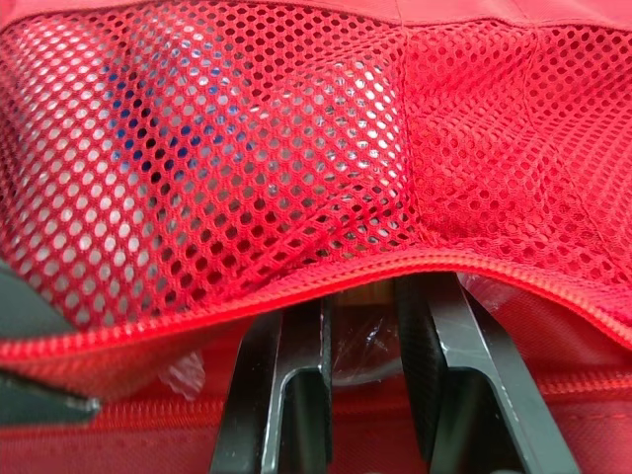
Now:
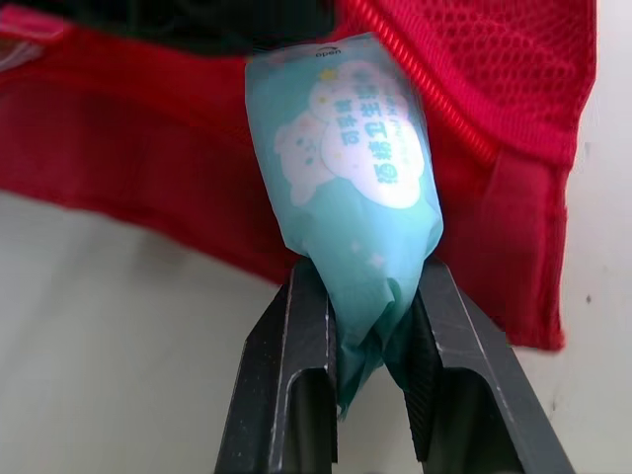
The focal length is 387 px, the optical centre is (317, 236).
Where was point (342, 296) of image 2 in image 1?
moved
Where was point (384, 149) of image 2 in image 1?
out of view
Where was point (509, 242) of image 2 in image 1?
out of view
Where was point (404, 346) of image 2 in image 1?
on the gripper
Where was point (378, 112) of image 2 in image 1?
out of view
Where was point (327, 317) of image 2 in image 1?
on the gripper
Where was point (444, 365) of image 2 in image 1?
on the gripper
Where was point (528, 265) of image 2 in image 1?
out of view
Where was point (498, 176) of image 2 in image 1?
out of view
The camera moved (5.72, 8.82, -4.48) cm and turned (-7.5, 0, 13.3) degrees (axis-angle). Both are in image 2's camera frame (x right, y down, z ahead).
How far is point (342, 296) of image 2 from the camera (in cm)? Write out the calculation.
Match in image 1: it moved, so can't triangulate
Estimated depth ≈ 6.6 cm
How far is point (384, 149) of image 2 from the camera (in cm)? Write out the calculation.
Match in image 1: out of view, so can't triangulate
Estimated depth ≈ 7.2 cm
